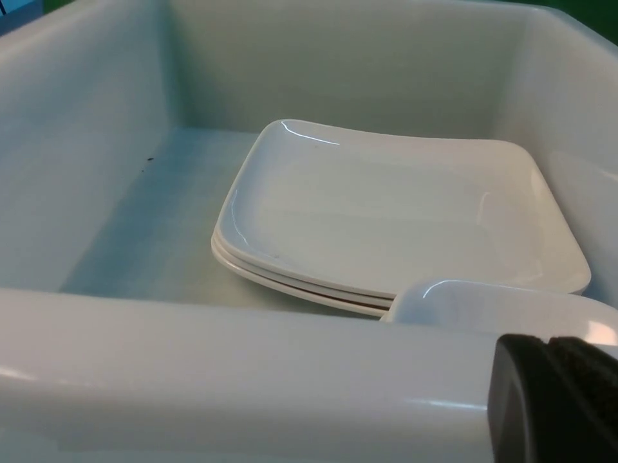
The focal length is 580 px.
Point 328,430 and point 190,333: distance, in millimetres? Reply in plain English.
The distance is about 41 mm.
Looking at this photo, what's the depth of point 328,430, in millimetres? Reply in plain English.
It's roughly 126 mm from the lens.
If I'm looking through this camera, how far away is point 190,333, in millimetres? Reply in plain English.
141 mm, roughly.
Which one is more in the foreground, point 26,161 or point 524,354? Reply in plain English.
Point 524,354 is closer to the camera.
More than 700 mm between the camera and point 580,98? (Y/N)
N
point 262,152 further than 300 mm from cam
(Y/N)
Y
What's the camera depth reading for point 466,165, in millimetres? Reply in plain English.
It's 500 mm away.
